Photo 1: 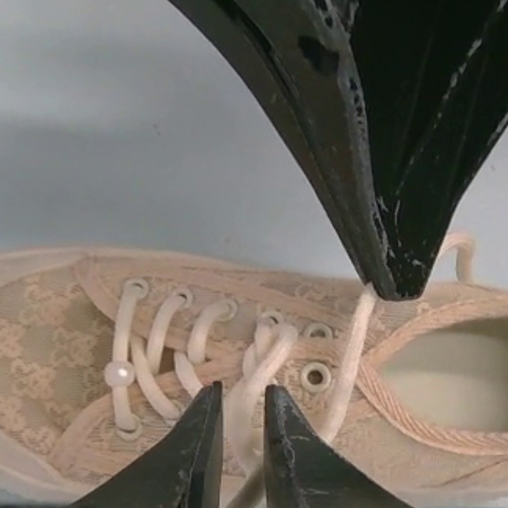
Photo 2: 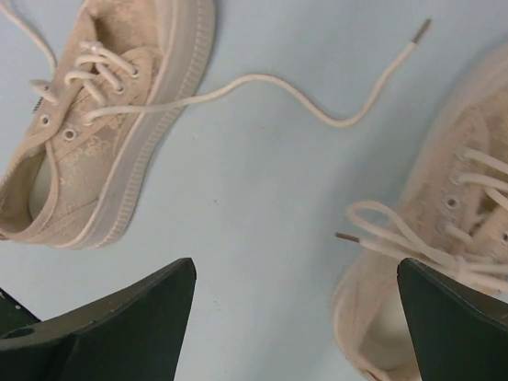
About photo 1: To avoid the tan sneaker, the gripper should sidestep right.
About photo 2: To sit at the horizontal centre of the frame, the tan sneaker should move right.
